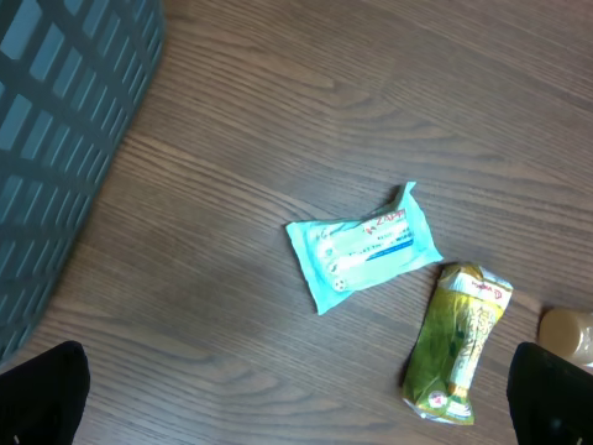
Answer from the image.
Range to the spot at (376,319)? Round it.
I'd estimate 0.38 meters.
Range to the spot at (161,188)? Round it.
I'd estimate 0.37 meters.
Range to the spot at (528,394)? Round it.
I'd estimate 0.08 meters.
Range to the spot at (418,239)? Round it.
I'd estimate 0.36 meters.
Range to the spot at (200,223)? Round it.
I'd estimate 0.37 meters.
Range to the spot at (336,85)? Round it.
I'd estimate 0.39 meters.
